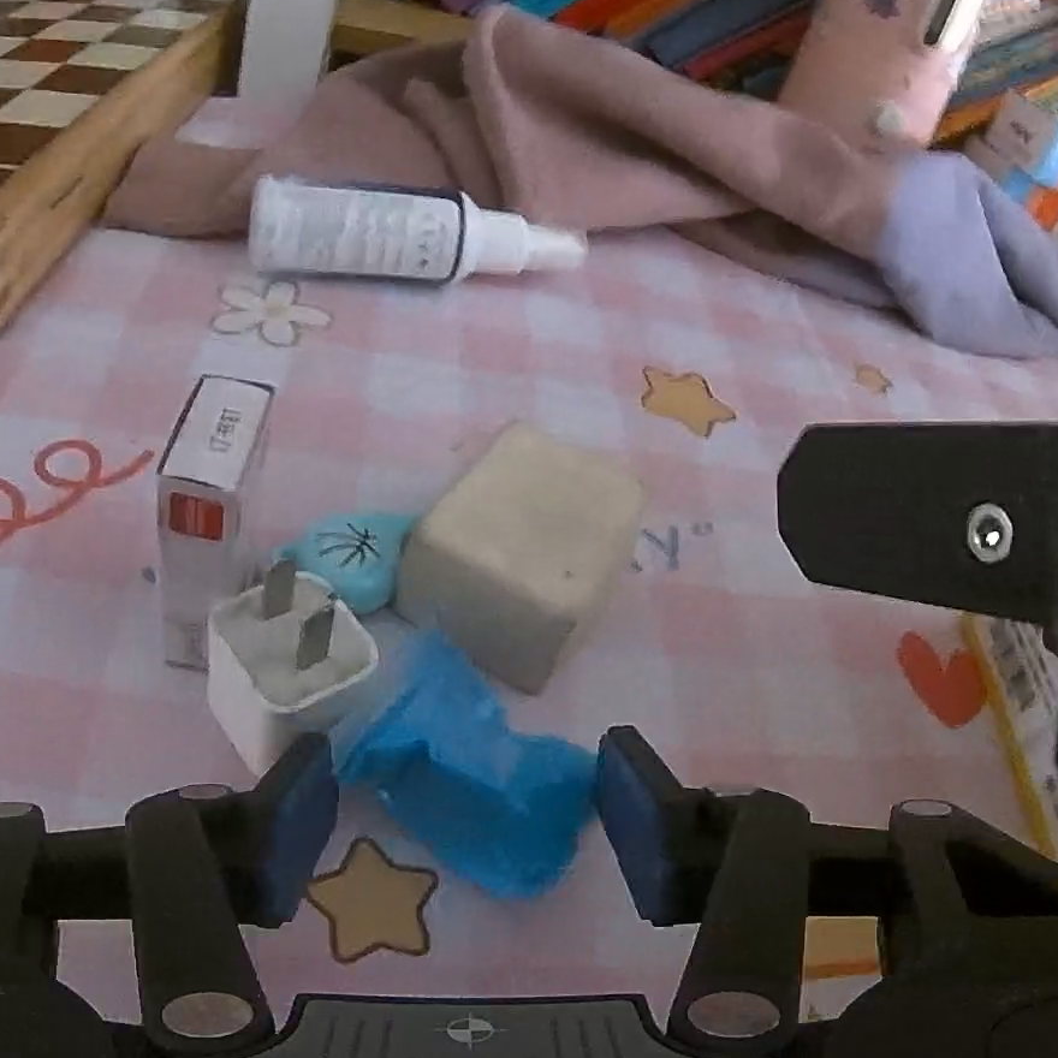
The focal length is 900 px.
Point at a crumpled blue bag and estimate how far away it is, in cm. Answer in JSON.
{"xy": [473, 795], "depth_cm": 15.6}
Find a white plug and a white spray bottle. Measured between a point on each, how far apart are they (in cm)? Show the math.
White plug: at (289, 672), depth ≈ 16.5 cm
White spray bottle: at (388, 239), depth ≈ 29.1 cm
Offset across the image ≈ 12.5 cm
Depth offset = 29.1 − 16.5 = 12.6 cm
Distance = √(offset across the image² + depth offset²) = √(12.5² + 12.6²) = 17.7 cm
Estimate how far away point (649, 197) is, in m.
0.362
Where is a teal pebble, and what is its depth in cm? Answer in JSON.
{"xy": [346, 550], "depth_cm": 20.6}
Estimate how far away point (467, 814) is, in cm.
15.9
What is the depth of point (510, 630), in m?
0.196
